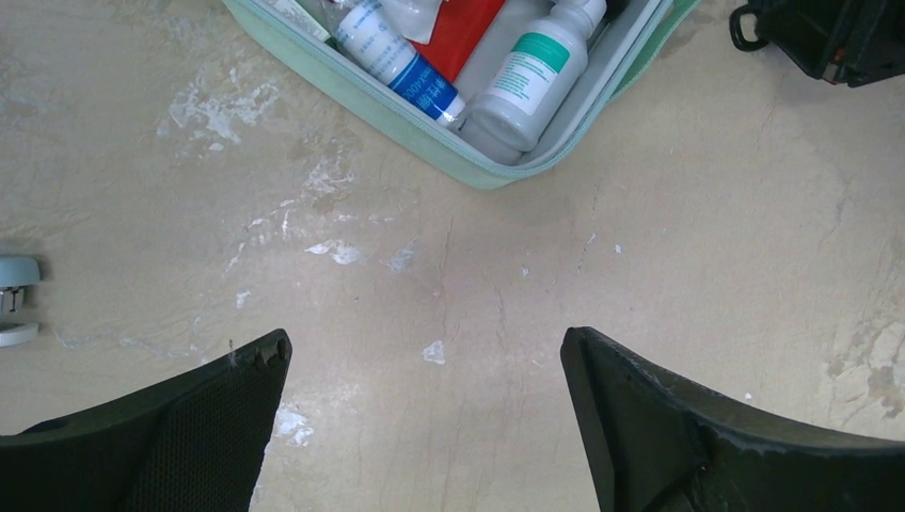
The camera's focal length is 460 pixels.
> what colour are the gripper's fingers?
the gripper's fingers are black.
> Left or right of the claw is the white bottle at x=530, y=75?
right
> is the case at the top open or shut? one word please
open
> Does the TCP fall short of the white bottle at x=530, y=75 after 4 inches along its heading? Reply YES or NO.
YES
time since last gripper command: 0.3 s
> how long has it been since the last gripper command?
it's been 0.3 s since the last gripper command.
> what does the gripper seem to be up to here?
it looks like it's packing or unpacking small items in a zip-up case.
